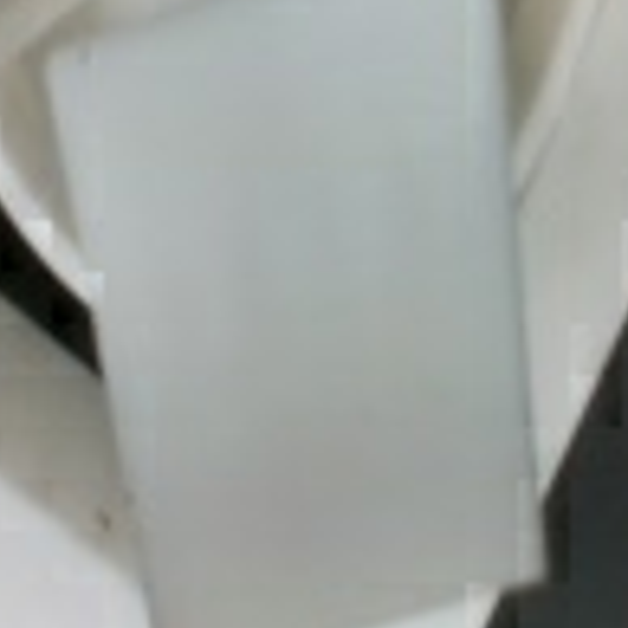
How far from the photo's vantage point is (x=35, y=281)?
18.2 centimetres

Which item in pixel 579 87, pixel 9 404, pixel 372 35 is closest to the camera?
pixel 372 35

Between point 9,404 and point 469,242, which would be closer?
point 469,242

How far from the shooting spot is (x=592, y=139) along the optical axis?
14.8 cm

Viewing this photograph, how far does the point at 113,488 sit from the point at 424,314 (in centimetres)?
9.9

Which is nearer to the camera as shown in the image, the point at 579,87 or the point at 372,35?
the point at 372,35

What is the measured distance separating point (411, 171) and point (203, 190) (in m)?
0.017

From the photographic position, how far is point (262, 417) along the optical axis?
0.086 metres

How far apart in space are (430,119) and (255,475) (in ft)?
0.074

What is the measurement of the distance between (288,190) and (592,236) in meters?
0.083

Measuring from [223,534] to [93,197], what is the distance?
0.066ft

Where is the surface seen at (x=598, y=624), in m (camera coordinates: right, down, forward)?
(0.058, 0.035, 0.208)

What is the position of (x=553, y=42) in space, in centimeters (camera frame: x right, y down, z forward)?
(3.4, -2.2, 14.5)

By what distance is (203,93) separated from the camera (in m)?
0.079

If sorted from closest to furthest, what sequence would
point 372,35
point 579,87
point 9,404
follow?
point 372,35
point 579,87
point 9,404

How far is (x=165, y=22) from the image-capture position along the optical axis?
3.07 inches

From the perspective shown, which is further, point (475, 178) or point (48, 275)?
point (48, 275)

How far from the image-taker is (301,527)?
0.088m

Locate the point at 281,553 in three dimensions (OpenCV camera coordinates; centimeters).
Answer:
(-0.3, 1.2, 8.9)

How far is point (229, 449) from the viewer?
86 millimetres

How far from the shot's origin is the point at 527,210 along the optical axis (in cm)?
15.1

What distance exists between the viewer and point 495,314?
8.5 cm
